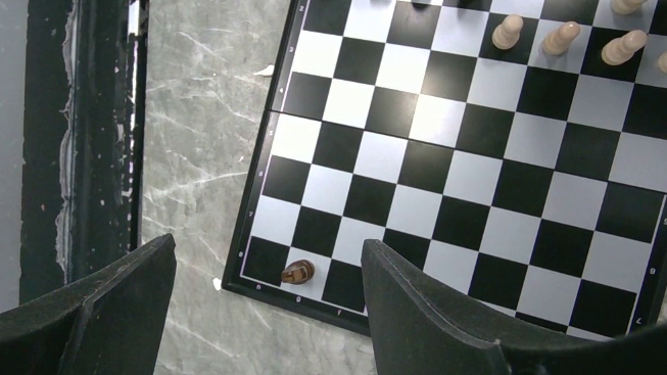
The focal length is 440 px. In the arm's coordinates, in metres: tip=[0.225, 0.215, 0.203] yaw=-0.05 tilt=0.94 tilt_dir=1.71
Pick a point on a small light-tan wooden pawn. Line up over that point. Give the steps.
Small light-tan wooden pawn: pixel (619, 50)
Spot straight below the gripper: (339, 231)
Gap right in the image ≈ 0.174 m
Gap up in the image ≈ 0.111 m
Image right, in the arm's axes = (cos(yaw), sin(yaw)) = (cos(-0.05), sin(-0.05)) = (0.999, -0.050)
Image up, in the arm's axes = (-sin(yaw), cos(yaw)) = (0.050, 0.999)
Move = gap right × image right + gap up × image up = 0.174 × (0.999, -0.050) + 0.111 × (0.050, 0.999) = (0.179, 0.102) m
Target = tip + move = (0.225, 0.215) + (0.179, 0.102) = (0.404, 0.317) m
Distance to move = √(0.179² + 0.102²) = 0.206 m
Lined up before moving (within 0.02 m)? 0.206 ≥ 0.02, so no
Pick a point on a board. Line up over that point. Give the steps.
Board: pixel (508, 159)
Spot straight below the gripper: (339, 231)
Gap right in the image ≈ 0.114 m
Gap up in the image ≈ 0.048 m
Image right, in the arm's axes = (cos(yaw), sin(yaw)) = (cos(-0.05), sin(-0.05)) = (0.999, -0.050)
Image up, in the arm's axes = (-sin(yaw), cos(yaw)) = (0.050, 0.999)
Move = gap right × image right + gap up × image up = 0.114 × (0.999, -0.050) + 0.048 × (0.050, 0.999) = (0.116, 0.042) m
Target = tip + move = (0.225, 0.215) + (0.116, 0.042) = (0.341, 0.257) m
Distance to move = √(0.116² + 0.042²) = 0.123 m
Lined up before moving (within 0.02 m)? 0.123 ≥ 0.02, so no
